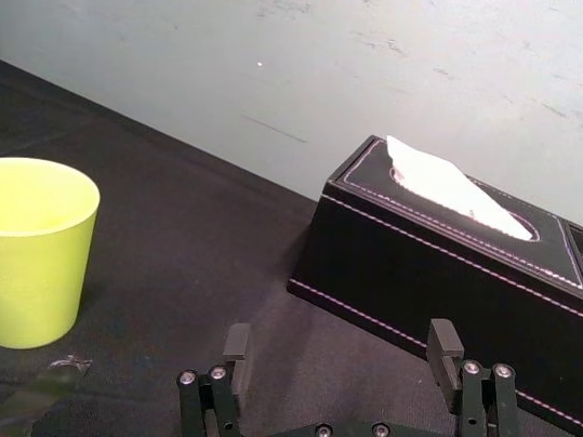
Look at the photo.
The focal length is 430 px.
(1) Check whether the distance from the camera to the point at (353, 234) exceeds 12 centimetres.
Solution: yes
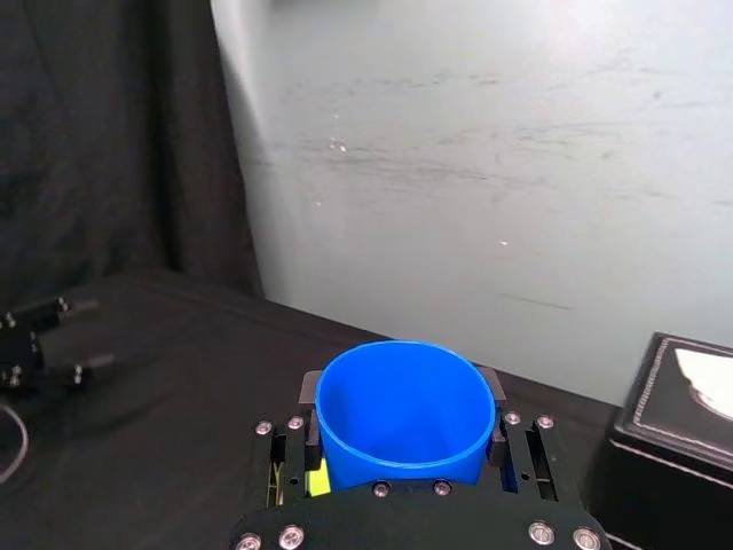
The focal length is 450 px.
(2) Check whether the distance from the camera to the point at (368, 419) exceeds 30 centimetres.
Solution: no
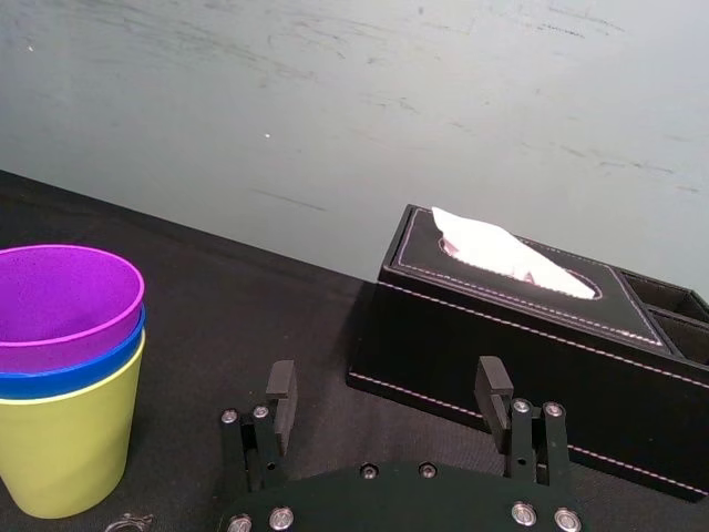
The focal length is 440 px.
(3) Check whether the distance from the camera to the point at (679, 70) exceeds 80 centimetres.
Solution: no
